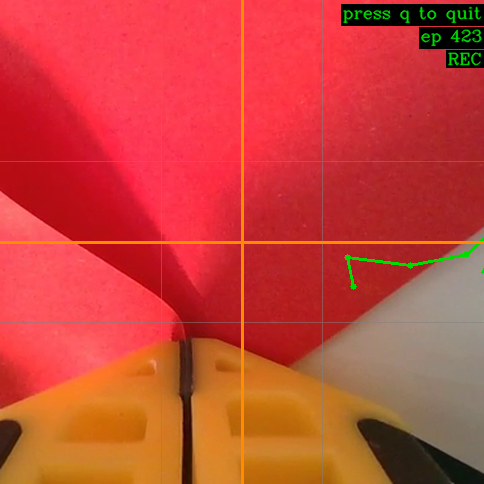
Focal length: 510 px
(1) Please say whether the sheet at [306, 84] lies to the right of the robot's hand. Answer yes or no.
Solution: yes
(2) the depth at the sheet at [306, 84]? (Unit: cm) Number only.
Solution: 7.2
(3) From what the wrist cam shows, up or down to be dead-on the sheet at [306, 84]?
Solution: up
